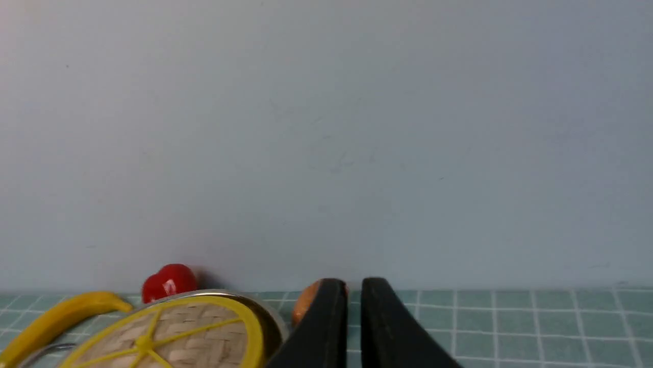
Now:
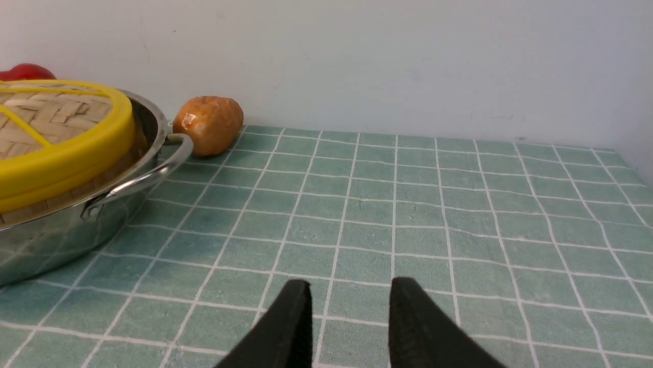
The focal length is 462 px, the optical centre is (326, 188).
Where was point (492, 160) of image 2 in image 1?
[594, 319]
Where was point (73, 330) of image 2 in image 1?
out of view
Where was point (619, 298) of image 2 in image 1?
out of view
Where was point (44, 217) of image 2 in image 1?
out of view
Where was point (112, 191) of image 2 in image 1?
out of view
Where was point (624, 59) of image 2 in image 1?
out of view
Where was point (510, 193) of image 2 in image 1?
out of view
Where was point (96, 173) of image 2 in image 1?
out of view
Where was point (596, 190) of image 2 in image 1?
out of view
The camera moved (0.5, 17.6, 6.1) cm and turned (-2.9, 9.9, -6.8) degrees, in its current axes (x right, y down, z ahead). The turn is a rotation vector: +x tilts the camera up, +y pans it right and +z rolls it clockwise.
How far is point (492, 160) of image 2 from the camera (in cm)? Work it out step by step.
In image 1: (594, 319)
Lens distortion: small
Without the rotation = (594, 319) rotated by (2.9, -9.9, 6.8) degrees = (480, 309)
Parallax in y = 309 - 160 = 149 px
Pixels from centre = 309 - 188 = 121 px
Depth = (focal length · move down - pixels from centre · move ahead) / parallax = (462 · 17.6 - 121 · 6.1) / 149 = (8131.2 - 738.1) / 149 = 7393.1 / 149 = 49.6 cm
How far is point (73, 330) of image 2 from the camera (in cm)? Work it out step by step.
In image 1: out of view, so can't triangulate
Depth ≈ 29.4 cm
